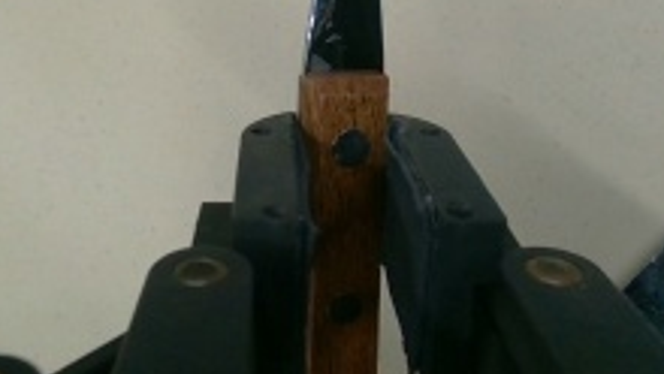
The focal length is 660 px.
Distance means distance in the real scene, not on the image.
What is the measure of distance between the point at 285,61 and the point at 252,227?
107mm

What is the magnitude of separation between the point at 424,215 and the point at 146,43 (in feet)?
0.43

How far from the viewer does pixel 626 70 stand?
0.494ft

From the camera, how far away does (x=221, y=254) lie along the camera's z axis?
0.07m

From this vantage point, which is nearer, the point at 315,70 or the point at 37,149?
the point at 315,70

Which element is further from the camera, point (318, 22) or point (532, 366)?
point (318, 22)

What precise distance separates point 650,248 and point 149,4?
14.2cm

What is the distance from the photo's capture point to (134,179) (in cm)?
17.8

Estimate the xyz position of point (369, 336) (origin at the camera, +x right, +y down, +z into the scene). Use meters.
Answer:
(0.005, 0.021, 0.095)

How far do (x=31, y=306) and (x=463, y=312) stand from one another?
0.478 feet

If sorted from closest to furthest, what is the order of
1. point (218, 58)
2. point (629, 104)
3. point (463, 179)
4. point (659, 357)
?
1. point (659, 357)
2. point (463, 179)
3. point (629, 104)
4. point (218, 58)

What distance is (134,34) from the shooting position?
182 millimetres

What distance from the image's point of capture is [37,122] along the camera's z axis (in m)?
0.19

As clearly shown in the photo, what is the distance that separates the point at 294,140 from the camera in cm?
9.0

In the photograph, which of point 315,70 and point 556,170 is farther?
point 556,170

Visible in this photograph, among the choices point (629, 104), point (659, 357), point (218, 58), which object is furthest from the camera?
point (218, 58)

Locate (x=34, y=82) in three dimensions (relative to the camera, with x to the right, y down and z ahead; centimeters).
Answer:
(-8.9, -3.1, 18.9)

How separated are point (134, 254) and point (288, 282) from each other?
113 millimetres

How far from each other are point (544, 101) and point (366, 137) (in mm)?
78

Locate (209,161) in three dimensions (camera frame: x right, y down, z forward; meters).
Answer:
(-0.033, -0.007, 0.173)

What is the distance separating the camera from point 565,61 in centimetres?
15.4

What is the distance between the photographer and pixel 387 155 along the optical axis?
0.09m

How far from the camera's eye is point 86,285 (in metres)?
0.18
